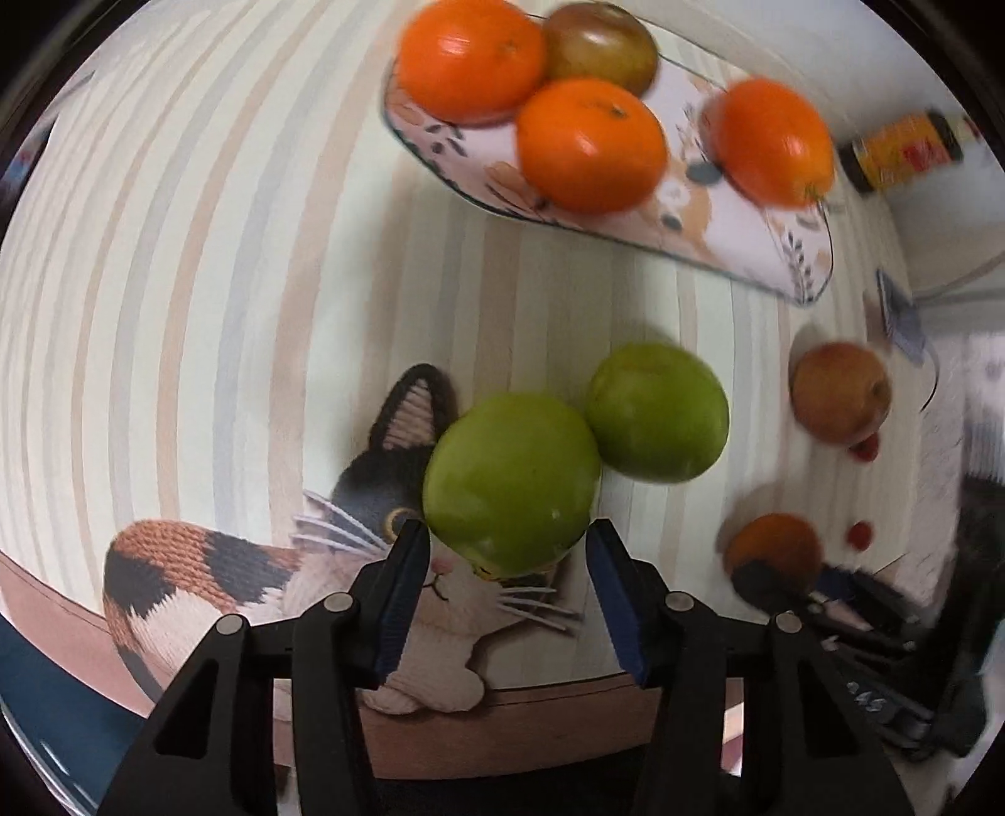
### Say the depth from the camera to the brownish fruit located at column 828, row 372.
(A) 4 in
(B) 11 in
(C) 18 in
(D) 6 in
D

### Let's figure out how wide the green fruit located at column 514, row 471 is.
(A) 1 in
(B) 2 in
B

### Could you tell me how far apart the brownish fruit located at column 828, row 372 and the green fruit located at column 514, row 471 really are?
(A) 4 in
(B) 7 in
B

